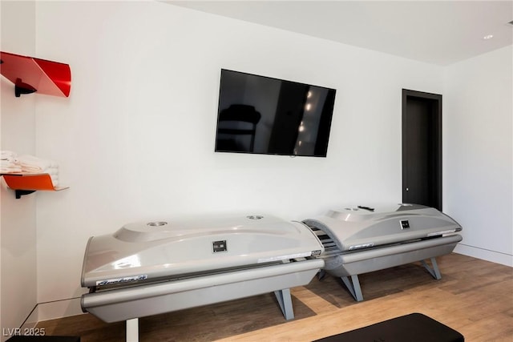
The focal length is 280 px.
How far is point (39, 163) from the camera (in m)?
1.66
